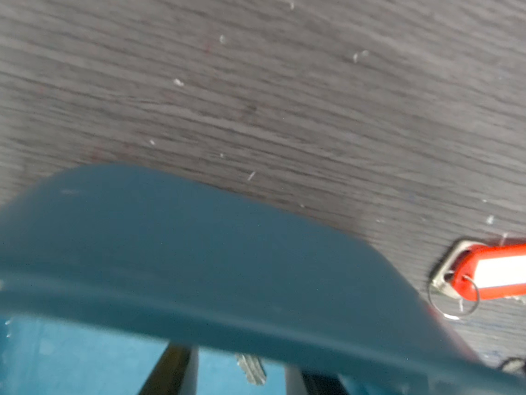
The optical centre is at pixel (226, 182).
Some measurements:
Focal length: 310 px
### Express the red-tagged key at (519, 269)'s location in a fingertip-centered frame whose axes match the camera (x right, y down, z forward). Units: inches.
4.5, -0.6, 1.1

